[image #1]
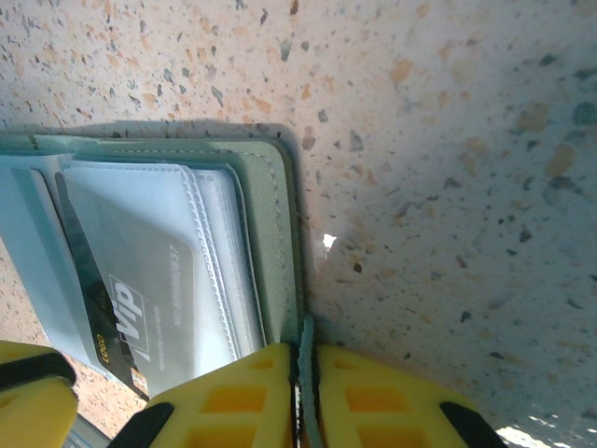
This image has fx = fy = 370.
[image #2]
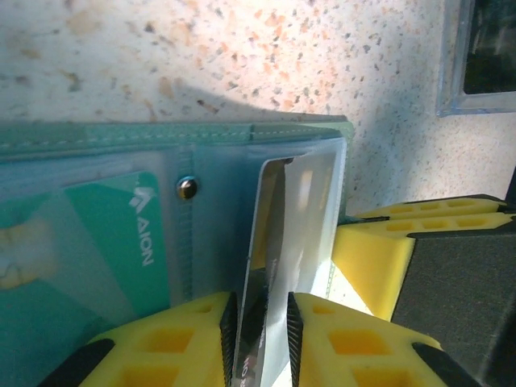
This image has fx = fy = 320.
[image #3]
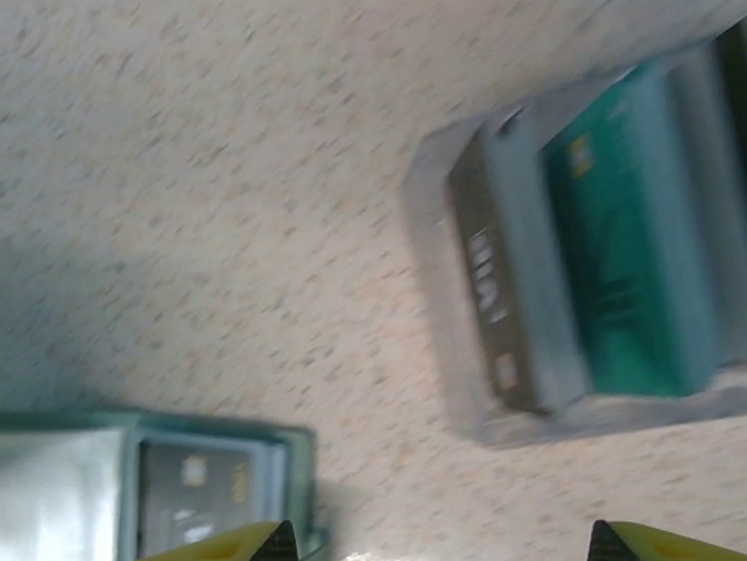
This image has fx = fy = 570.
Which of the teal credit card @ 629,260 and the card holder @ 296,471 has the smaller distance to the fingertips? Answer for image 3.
teal credit card

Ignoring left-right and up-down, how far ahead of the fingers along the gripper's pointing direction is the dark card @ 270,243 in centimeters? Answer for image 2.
1.2

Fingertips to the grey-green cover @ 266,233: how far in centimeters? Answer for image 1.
3.7

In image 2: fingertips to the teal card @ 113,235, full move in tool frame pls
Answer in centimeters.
left by 3.1, up by 3.5, back by 1.3

